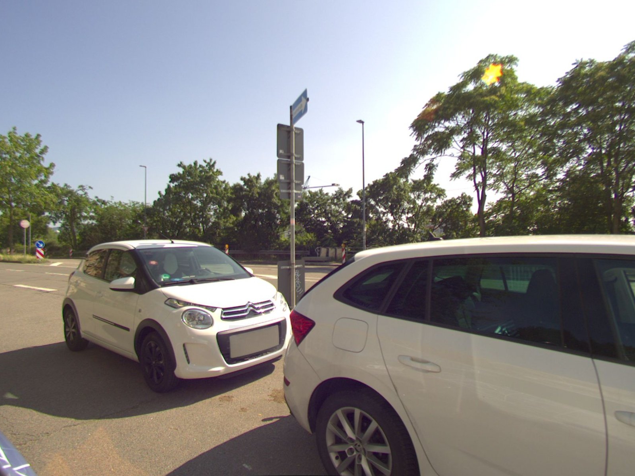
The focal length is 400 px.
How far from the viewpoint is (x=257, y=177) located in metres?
35.7

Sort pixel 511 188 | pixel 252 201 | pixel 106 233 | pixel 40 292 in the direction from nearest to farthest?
pixel 40 292 < pixel 511 188 < pixel 252 201 < pixel 106 233

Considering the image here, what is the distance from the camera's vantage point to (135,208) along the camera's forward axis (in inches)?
2148

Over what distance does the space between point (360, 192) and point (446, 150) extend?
408 inches

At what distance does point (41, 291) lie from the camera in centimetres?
1248

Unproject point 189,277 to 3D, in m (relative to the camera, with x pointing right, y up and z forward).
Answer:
(-1.88, -0.57, 5.74)

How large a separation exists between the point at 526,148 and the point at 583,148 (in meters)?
5.53

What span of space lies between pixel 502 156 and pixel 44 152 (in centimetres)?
3864

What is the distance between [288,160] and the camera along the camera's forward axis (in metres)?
5.77

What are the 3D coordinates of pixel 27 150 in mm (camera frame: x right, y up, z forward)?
(-25954, 7604, 34470)

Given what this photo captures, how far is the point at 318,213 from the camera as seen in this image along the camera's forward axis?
109 ft

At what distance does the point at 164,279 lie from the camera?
6215 mm

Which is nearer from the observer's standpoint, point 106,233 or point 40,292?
point 40,292

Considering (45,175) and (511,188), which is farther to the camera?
(45,175)

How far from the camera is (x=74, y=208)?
53437 mm

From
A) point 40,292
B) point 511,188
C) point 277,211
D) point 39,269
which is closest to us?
point 40,292

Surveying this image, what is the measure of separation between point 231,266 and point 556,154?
2566 cm

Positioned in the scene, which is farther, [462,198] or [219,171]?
[219,171]

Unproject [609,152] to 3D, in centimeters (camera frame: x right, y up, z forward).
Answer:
(1785, 513, 2497)

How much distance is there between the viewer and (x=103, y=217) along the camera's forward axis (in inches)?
2037

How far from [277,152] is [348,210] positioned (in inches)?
1121

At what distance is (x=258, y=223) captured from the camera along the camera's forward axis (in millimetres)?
35485

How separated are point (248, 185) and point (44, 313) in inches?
1096
